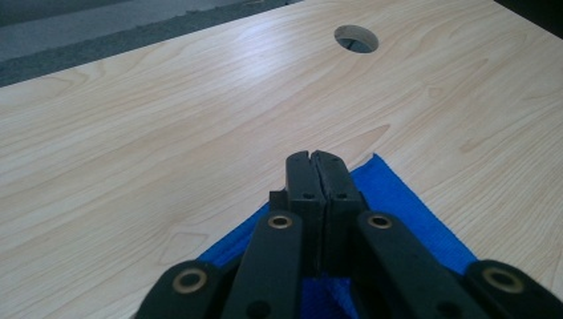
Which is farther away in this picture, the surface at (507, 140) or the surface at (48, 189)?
surface at (507, 140)

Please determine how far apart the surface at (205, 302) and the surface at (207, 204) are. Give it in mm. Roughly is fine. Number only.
138

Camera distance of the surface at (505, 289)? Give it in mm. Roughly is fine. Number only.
56

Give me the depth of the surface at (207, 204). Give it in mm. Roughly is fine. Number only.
188

